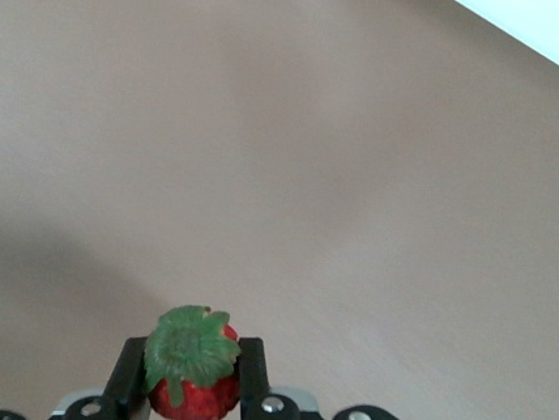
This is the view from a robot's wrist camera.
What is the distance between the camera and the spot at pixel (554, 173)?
Depth: 0.377 m.
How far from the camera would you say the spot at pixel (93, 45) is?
0.342 m, roughly.
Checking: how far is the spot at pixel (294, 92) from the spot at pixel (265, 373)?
Close to 0.254 m.
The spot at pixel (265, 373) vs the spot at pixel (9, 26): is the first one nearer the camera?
Yes.
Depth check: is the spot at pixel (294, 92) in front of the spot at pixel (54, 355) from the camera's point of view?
No.
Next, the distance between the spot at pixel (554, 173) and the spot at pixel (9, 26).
Best guess: 0.403 m.
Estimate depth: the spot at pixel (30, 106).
About 0.329 m from the camera.
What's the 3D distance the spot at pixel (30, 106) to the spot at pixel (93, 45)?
I get 0.062 m.
